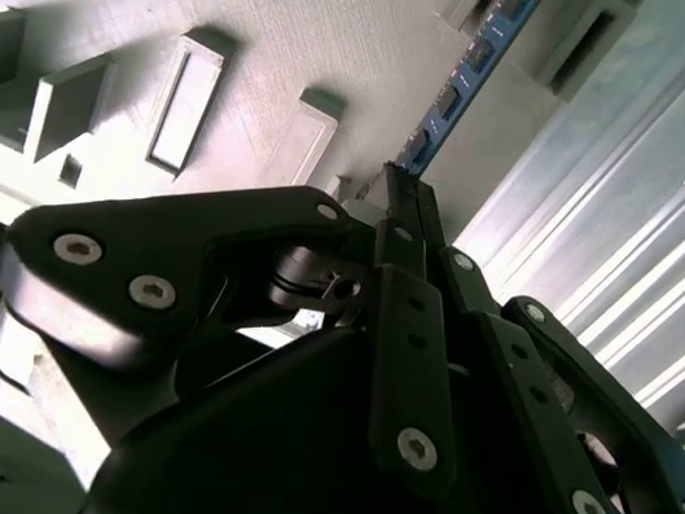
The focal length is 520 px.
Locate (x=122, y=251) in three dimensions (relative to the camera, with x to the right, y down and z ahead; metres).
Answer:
(-0.034, -0.001, 0.080)

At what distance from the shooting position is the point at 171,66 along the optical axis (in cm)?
18.6

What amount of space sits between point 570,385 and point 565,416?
28 mm

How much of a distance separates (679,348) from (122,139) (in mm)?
290

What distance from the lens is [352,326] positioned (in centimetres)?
9.7

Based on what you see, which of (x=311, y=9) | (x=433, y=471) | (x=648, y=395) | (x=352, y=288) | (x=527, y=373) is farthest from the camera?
(x=648, y=395)

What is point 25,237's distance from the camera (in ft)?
0.242

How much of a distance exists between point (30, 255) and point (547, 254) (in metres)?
0.216

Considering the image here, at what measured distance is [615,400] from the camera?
10.4cm

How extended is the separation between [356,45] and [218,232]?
124 mm

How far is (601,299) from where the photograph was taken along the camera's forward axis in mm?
249

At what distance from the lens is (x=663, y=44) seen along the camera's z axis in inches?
7.27

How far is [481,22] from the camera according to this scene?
6.31 inches

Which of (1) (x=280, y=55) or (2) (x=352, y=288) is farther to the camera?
(1) (x=280, y=55)

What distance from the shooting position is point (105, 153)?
221mm

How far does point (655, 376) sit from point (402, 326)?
0.251m

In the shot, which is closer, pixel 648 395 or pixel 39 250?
pixel 39 250

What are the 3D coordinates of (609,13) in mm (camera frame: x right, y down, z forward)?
(85, -78, 156)

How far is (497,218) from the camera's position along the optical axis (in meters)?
0.228

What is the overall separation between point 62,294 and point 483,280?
0.092m

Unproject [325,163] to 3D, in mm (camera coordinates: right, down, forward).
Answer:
(-7, -39, 215)

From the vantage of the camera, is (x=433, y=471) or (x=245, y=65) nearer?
(x=433, y=471)

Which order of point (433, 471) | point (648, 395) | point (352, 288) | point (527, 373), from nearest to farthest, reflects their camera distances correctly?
point (433, 471)
point (527, 373)
point (352, 288)
point (648, 395)
